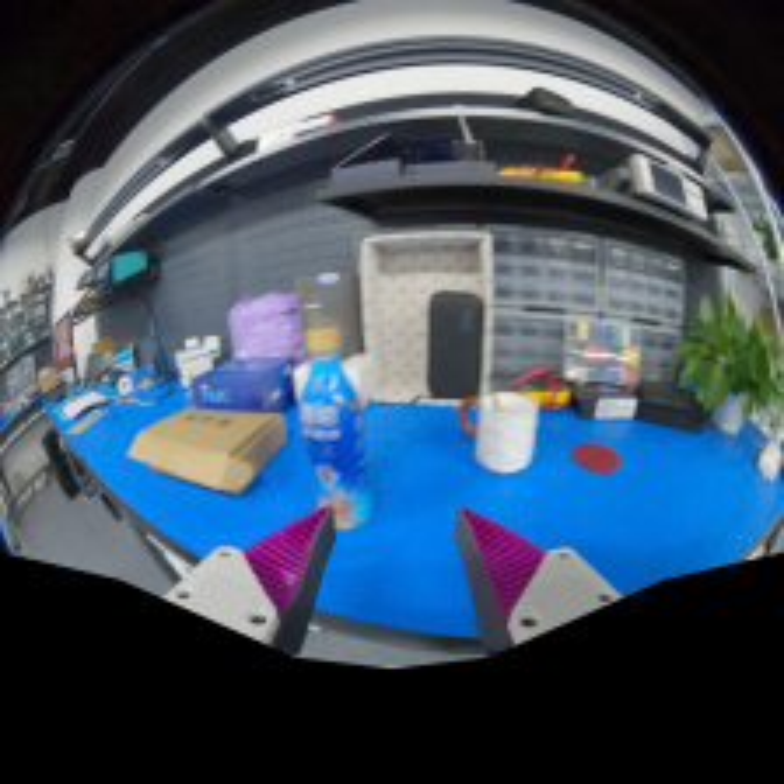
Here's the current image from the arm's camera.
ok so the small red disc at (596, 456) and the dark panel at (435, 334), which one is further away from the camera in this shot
the dark panel
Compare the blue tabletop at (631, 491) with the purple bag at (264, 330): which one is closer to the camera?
the blue tabletop
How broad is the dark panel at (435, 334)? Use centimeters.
9.9 cm
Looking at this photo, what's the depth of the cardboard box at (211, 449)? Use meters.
0.321 m
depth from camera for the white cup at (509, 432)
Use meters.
0.337 m
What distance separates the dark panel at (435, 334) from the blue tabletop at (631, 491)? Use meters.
0.427 m
